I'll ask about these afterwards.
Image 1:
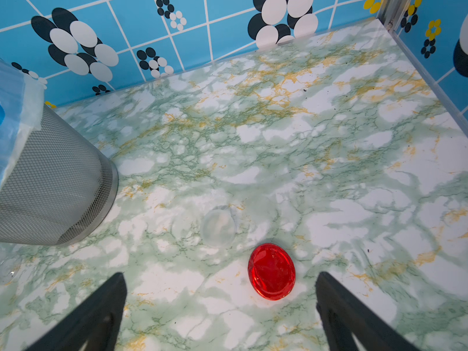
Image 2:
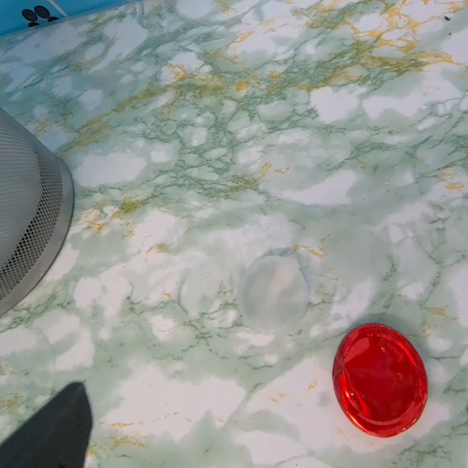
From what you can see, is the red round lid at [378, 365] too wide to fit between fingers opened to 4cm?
yes
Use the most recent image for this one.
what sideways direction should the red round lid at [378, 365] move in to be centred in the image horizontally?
left
